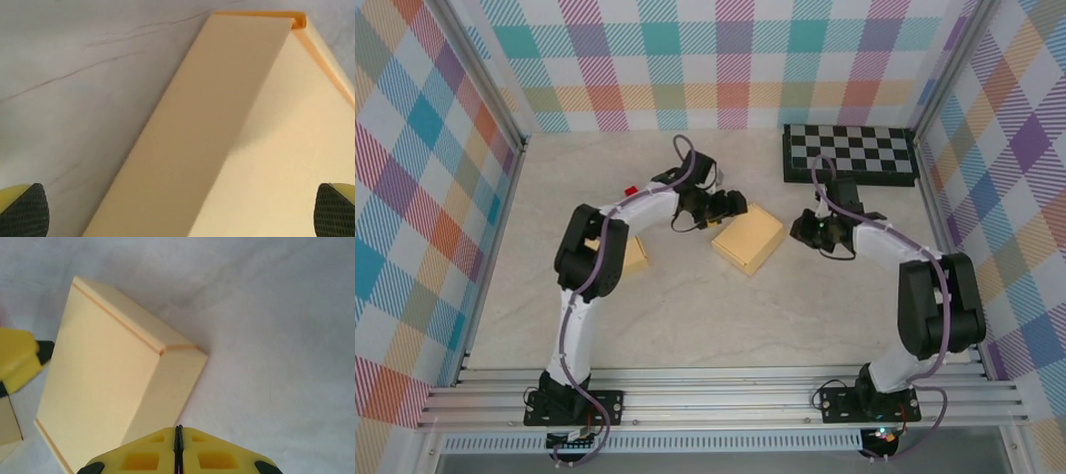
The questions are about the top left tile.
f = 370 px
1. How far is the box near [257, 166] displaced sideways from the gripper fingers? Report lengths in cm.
2.4 to the right
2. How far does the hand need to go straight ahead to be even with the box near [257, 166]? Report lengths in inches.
0.7
